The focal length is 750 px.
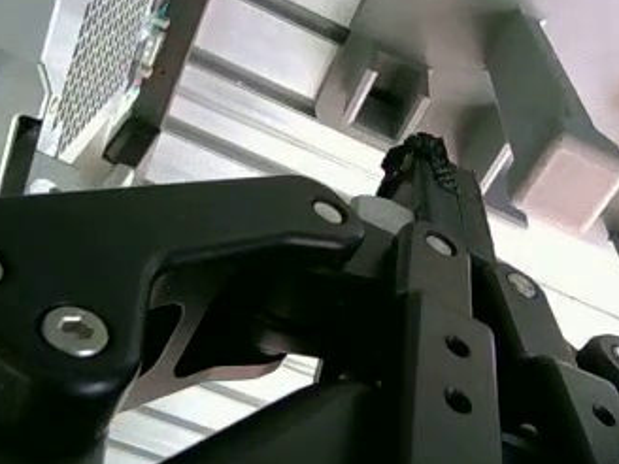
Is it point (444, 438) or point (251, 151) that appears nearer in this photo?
point (444, 438)

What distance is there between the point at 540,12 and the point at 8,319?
30.8 cm

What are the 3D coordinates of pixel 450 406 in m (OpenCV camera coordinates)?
(0.016, 0.020, 0.083)

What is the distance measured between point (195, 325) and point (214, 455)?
0.033m

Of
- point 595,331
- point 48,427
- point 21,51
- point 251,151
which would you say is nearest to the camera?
point 48,427

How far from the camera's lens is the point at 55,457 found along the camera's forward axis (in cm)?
7.6

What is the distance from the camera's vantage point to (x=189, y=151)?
39.1 centimetres

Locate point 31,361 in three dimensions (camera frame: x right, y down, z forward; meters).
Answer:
(-0.026, 0.012, 0.072)

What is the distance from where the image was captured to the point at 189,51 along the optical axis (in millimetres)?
347

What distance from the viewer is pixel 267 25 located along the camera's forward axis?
35.3 cm

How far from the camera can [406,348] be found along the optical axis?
9.1 cm

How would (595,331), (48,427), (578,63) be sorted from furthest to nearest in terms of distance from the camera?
(595,331) > (578,63) > (48,427)

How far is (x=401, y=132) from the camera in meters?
0.328

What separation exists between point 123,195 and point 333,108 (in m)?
0.274

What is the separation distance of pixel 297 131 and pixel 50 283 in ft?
0.996

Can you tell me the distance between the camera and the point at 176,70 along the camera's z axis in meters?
0.349

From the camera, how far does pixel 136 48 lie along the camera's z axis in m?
0.311

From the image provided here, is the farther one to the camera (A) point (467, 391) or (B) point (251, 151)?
(B) point (251, 151)

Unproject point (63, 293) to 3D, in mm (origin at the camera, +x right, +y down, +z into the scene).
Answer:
(-26, 6, 81)

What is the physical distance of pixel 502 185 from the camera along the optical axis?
1.184 ft

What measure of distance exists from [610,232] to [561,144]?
0.641 ft

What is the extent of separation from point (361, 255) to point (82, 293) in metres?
0.050

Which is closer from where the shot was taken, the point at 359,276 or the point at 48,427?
the point at 48,427
